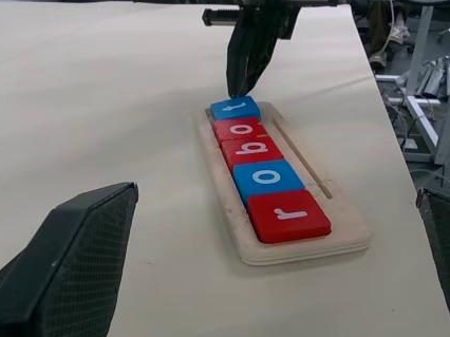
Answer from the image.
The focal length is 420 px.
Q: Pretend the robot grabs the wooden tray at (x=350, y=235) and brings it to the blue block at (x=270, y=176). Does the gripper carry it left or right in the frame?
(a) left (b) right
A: a
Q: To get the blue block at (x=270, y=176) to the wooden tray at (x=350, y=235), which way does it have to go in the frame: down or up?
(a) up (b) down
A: b
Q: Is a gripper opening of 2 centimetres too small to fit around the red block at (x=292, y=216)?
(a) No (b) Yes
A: b
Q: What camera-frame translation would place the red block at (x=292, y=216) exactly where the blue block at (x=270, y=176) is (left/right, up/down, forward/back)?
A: left 0.8 centimetres, up 1.9 centimetres, forward 3.0 centimetres
